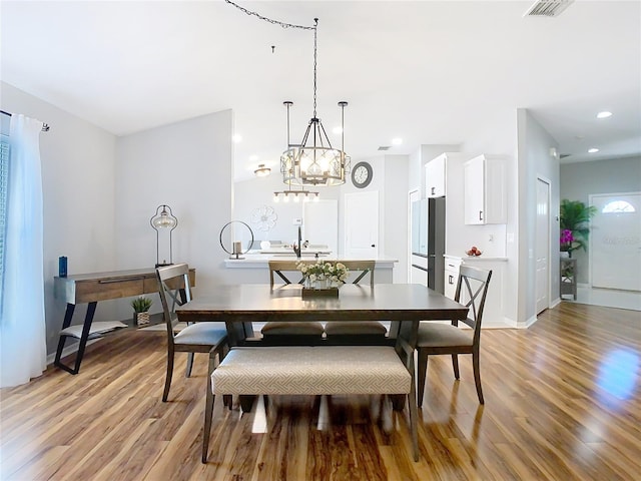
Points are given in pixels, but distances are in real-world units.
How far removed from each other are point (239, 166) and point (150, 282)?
426 cm

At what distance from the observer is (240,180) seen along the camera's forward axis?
8984mm

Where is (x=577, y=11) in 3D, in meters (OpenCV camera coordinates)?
(1.86, -1.66, 2.71)

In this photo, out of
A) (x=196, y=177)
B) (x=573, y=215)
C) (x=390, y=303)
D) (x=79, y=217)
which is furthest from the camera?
(x=573, y=215)

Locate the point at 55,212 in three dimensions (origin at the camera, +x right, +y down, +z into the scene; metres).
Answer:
(-2.48, -0.26, 3.50)

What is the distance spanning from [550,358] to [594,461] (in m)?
1.80

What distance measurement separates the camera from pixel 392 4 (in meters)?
2.62

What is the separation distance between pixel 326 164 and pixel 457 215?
317 cm

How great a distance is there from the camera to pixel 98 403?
2617 millimetres

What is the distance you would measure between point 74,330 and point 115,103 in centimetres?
219

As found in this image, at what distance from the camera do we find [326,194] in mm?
8570

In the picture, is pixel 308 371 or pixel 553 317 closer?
pixel 308 371

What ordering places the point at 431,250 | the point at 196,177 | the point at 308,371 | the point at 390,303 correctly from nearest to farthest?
1. the point at 308,371
2. the point at 390,303
3. the point at 196,177
4. the point at 431,250

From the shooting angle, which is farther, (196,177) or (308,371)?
(196,177)

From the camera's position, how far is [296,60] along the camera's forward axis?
3.42 metres

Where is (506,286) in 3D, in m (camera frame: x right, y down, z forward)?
(2.42, 0.59, 4.87)

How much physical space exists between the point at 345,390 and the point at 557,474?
3.63ft

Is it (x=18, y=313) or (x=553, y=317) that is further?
(x=553, y=317)

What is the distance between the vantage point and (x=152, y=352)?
3746mm

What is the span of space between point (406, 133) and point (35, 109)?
4.68 m

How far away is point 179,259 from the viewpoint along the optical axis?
4609 millimetres

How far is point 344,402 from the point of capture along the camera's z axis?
2.64m

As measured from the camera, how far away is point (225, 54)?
3238mm
